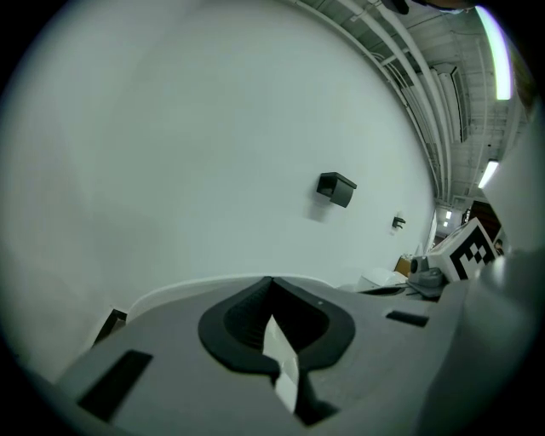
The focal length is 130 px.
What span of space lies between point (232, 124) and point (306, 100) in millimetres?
410

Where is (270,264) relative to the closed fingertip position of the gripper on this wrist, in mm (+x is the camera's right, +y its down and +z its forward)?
(-11, 193, 510)

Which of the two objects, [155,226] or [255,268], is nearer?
[155,226]

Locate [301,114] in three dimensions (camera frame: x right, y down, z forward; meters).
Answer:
(0.149, -0.488, 0.517)

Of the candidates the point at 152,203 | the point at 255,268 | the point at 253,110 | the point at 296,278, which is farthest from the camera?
the point at 296,278

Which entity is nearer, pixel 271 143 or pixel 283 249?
pixel 271 143

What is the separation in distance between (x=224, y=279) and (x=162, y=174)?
0.528 meters

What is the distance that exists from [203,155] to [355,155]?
0.838 m

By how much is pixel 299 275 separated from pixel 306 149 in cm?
68.3

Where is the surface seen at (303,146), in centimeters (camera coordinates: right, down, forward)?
(15.4, -32.5, 55.6)

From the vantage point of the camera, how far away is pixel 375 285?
588mm

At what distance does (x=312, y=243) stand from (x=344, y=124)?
2.409 feet

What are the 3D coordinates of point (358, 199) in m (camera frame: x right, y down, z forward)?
(0.587, -0.105, 0.756)

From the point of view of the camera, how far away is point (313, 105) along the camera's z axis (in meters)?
0.524

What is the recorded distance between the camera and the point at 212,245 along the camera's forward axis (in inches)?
20.09

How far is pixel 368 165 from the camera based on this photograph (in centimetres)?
73.7

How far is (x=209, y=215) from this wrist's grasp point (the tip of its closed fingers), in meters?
0.455

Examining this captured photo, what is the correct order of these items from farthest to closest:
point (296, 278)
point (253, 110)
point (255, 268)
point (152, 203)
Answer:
point (296, 278) → point (255, 268) → point (253, 110) → point (152, 203)

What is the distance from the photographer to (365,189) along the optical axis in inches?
30.12

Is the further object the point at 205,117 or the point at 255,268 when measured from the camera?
the point at 255,268

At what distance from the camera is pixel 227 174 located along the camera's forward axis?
47.6 centimetres

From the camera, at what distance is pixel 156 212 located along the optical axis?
0.408 metres

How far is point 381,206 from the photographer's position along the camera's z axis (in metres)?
0.882

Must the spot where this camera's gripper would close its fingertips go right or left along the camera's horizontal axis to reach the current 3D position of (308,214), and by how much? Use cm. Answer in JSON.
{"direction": "right", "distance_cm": 18.4}

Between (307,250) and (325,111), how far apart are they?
30.76 inches

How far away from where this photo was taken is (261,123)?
0.472m

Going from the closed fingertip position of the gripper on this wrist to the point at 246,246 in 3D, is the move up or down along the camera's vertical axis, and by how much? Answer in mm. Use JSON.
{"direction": "down", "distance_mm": 87}
